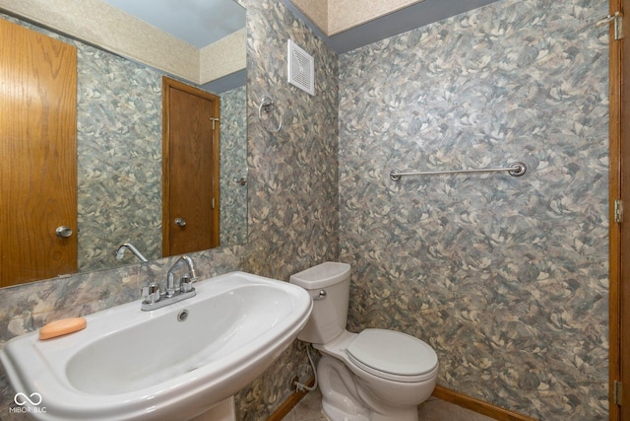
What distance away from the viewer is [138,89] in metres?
0.88

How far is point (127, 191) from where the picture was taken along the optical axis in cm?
86

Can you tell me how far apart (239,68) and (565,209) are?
169cm

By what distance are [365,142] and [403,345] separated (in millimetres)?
1272

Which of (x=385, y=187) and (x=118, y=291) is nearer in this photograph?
(x=118, y=291)

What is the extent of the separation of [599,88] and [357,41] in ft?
4.26

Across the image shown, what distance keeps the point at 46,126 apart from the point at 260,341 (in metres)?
0.81

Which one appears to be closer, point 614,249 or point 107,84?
point 107,84

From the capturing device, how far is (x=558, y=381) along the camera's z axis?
1.28 metres

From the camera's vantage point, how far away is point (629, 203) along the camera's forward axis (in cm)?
108

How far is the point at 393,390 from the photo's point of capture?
1151mm

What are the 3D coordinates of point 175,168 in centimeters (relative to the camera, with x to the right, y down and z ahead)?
(-54, -16, 100)

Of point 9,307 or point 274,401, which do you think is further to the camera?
point 274,401

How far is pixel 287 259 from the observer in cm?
146

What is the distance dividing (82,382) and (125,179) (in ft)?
1.86

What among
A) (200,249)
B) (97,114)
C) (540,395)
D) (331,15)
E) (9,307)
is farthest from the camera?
(331,15)

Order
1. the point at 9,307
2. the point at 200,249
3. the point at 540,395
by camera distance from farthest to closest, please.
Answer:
the point at 540,395, the point at 200,249, the point at 9,307

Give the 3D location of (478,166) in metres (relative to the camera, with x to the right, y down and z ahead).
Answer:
(0.92, -0.25, 1.44)

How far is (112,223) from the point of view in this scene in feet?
2.73

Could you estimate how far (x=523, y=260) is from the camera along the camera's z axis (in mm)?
1342

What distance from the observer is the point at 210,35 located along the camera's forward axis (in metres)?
1.07

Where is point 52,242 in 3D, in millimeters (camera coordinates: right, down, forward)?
(-730, 88, 717)

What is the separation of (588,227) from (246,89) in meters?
1.73
